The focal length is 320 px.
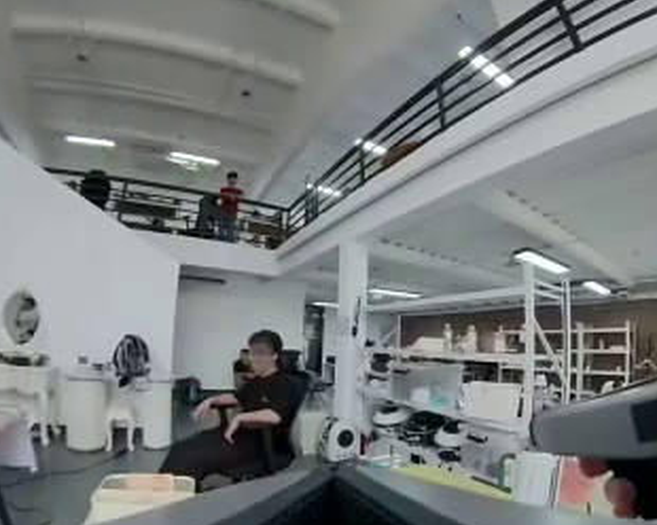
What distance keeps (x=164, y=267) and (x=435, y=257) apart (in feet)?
12.593

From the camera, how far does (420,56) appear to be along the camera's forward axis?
508.0 cm

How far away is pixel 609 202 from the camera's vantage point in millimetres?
2558

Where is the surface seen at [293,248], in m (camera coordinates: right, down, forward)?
(-0.560, -0.228, 5.157)

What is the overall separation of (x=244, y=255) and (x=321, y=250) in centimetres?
180.9

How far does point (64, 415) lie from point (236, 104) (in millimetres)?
6669

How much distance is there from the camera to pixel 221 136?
7.737 metres

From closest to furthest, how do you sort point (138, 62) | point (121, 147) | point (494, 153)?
point (494, 153) → point (138, 62) → point (121, 147)

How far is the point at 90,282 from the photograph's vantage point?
311.2cm

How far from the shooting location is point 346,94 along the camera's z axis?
4.795 m

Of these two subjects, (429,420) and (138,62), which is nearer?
(429,420)

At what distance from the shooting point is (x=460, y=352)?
2179 mm

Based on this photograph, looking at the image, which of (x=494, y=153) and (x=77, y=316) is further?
(x=77, y=316)

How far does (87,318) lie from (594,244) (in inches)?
248.14

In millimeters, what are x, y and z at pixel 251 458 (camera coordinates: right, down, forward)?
(-470, 1167, 1672)

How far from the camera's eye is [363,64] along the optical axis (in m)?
4.186

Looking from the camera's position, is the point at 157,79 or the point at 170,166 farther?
the point at 170,166

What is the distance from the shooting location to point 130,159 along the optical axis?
7.847 metres

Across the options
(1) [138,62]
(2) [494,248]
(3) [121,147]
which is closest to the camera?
(2) [494,248]

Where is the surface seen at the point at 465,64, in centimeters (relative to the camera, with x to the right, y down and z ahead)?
(120.5, -180.7, 258.8)

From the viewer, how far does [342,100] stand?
4.955 metres

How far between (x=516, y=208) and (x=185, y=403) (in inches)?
222.35

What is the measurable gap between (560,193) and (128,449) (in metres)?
4.924
